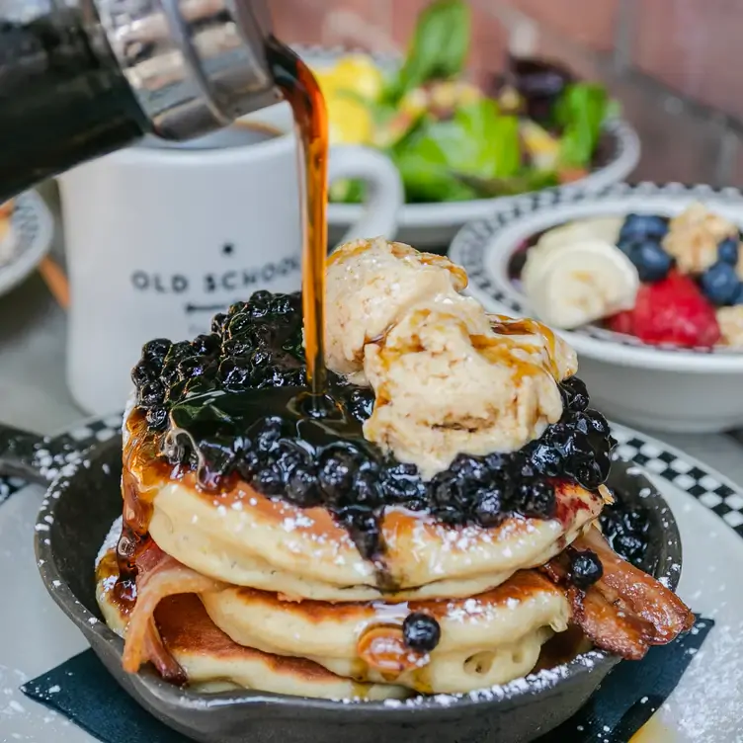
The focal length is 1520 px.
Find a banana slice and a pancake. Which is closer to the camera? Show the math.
Banana slice: pixel (578, 282), depth: about 53.2 cm
Pancake: pixel (331, 552), depth: about 36.3 cm
Compare the depths: 36.3 < 53.2
Closer to the camera: pancake
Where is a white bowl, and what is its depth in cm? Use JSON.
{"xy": [462, 212], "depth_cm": 62.5}
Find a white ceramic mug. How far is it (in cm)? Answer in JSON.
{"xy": [188, 240], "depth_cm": 48.5}
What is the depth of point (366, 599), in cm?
36.9
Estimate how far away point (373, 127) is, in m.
0.751
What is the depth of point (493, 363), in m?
0.378
